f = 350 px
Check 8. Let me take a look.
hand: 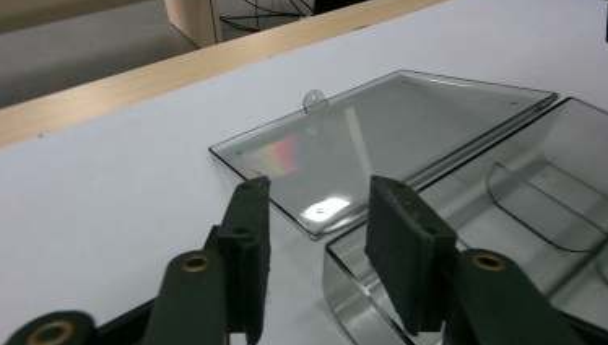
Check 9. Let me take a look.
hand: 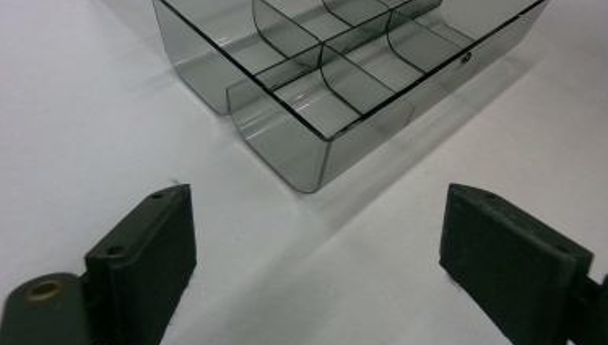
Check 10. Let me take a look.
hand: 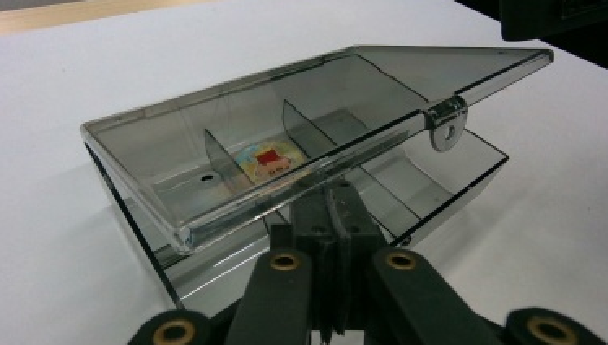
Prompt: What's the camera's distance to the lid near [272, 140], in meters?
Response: Around 0.232 metres.

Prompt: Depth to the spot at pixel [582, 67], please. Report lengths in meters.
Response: Around 0.415 metres.

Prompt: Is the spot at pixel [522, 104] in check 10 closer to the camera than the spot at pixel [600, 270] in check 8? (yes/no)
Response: No.

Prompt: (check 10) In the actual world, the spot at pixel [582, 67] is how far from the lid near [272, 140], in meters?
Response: Around 0.398 metres.

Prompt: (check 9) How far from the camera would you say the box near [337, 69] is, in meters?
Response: Around 0.192 metres.

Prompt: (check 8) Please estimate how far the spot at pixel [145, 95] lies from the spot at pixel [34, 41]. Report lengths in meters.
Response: Around 2.104 metres.

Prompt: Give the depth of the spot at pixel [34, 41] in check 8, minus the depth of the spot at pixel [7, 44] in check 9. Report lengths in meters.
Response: 1.647 metres.

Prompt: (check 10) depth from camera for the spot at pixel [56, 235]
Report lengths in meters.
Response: Around 0.168 metres.

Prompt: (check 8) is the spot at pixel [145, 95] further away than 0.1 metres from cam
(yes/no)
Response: Yes.

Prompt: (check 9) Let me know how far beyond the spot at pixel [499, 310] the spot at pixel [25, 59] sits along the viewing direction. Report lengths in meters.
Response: Around 0.117 metres.

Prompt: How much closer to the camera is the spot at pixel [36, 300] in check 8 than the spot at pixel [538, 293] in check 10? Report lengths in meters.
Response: 0.030 metres.

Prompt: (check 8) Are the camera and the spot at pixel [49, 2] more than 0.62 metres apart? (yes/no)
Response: Yes.

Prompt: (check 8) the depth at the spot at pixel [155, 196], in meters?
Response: Around 0.209 metres.

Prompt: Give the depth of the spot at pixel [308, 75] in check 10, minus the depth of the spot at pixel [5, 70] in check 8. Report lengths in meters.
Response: -1.391 metres.

